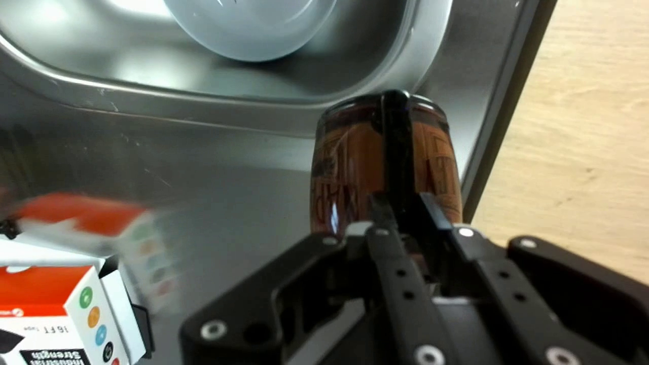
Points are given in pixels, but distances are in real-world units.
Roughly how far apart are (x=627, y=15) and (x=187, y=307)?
0.507 meters

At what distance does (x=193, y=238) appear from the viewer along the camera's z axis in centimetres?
40.8

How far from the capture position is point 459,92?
0.288 meters

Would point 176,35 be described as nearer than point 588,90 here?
No

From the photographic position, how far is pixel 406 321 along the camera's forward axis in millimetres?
78

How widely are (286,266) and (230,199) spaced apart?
28.2cm

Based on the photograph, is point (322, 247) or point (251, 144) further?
point (251, 144)

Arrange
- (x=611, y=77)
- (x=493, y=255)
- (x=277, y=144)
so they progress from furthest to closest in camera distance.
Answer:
(x=277, y=144) → (x=611, y=77) → (x=493, y=255)

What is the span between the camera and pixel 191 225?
0.398 metres

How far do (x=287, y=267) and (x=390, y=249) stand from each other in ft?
0.107

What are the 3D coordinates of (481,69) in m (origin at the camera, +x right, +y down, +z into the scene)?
(0.114, -0.085, 0.276)

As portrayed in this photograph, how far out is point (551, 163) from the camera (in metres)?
0.297

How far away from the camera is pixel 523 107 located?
0.915 ft

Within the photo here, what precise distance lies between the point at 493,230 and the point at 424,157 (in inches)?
7.79

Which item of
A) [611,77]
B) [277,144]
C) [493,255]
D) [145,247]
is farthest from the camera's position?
[145,247]

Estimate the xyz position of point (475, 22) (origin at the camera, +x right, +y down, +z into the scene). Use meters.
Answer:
(0.104, -0.113, 0.261)

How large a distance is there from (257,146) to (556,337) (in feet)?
0.966

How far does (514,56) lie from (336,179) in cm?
17.5

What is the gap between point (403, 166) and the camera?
174 mm

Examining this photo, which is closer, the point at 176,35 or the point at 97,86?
the point at 97,86

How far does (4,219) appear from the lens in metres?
0.424

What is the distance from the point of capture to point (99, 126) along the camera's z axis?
0.349m

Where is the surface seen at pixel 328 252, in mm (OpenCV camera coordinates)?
(0, 21, 114)
